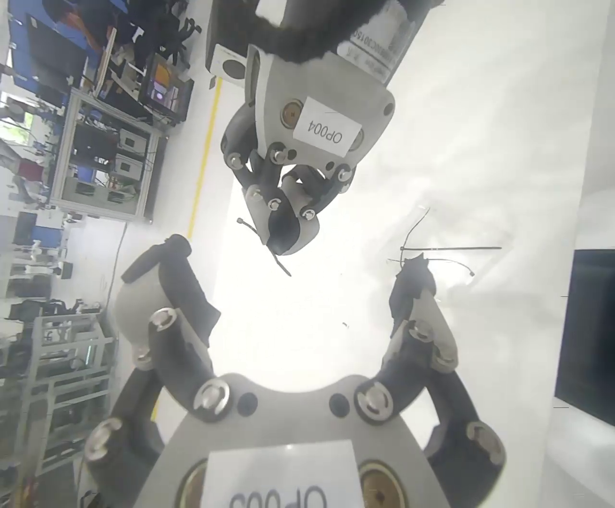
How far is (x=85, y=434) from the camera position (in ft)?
9.44

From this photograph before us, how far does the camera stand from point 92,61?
2.25 meters

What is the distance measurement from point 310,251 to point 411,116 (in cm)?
25.0

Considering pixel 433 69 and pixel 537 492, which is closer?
pixel 537 492

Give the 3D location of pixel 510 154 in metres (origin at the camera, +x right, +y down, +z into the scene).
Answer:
(0.235, -0.107, 0.235)

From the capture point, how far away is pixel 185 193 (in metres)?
2.27

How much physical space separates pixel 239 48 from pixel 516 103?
297 millimetres

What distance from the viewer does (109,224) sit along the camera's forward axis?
3733 millimetres

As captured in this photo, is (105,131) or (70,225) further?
(70,225)

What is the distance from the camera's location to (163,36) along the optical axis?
8.487ft

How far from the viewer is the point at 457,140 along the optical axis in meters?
0.27

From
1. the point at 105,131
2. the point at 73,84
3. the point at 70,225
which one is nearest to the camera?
the point at 73,84

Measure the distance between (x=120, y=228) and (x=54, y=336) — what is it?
171.3 cm

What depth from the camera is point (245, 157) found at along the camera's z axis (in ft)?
0.38

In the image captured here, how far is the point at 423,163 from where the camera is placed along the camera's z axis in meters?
0.29

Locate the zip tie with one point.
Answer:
(282,265)

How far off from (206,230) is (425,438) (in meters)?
2.00

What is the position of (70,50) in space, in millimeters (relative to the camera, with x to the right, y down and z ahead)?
(-2196, -1967, 2090)
